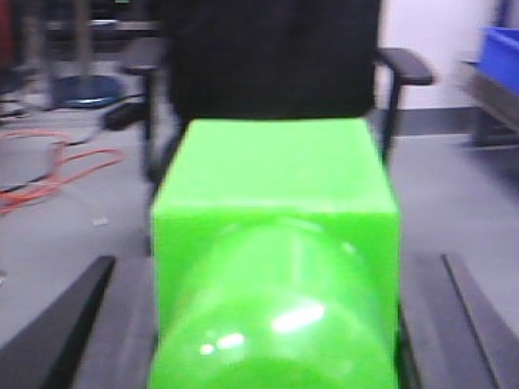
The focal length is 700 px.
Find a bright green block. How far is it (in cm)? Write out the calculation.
Position in the image: (277, 218)
Edge pixels: (158, 297), (395, 297)
Size in the image = 395 − 158 = 237 px
Physical size ≈ 3.1 cm
Depth = focal length × physical size / size in the image = 700 × 3.1 / 237 = 9.2 cm
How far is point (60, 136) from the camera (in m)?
2.40
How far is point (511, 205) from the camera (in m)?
2.17
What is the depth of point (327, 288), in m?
0.08
